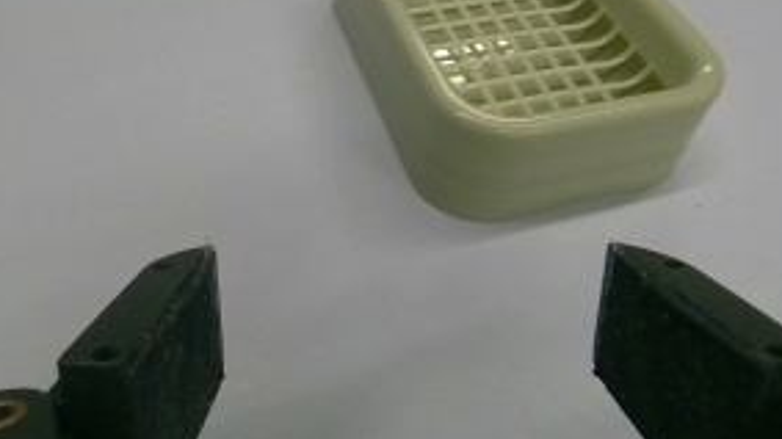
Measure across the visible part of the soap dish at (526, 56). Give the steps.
True span ≈ 10.3 cm
Opposite edges: (360, 71), (722, 71)
Apparent span = 722 − 360 = 362 px
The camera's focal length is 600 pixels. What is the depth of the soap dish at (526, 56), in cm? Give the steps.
Depth = focal length × true span ÷ apparent span = 600 × 10.3 ÷ 362 = 17.1 cm
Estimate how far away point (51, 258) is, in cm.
15.8
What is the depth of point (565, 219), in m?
0.171
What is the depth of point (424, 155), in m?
0.165
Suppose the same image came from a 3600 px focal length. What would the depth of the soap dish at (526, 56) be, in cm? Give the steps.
Depth = focal length × true span ÷ apparent span = 3600 × 10.3 ÷ 362 = 102.4 cm
